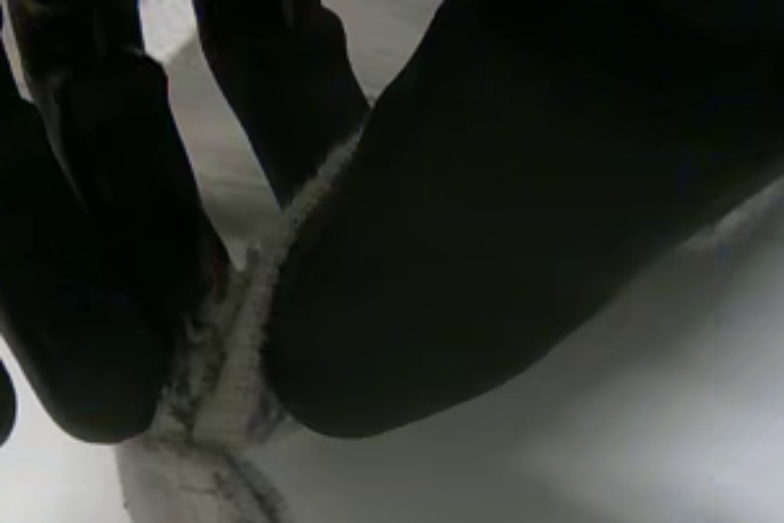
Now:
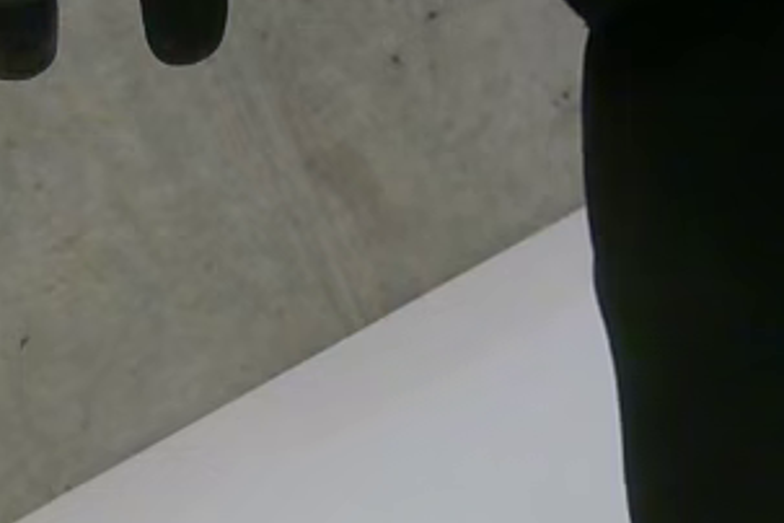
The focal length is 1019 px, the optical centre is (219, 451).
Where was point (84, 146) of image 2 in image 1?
out of view
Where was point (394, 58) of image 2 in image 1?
out of view
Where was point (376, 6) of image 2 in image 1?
out of view
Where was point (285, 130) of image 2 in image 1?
out of view
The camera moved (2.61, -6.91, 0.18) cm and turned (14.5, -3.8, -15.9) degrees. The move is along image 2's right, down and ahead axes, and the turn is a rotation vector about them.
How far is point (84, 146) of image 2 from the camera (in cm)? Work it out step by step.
Match in image 1: out of view, so can't triangulate
Depth by eye ≈ 63.6 cm
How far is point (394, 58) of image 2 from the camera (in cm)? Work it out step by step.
Match in image 1: out of view, so can't triangulate
Depth by eye ≈ 68.2 cm
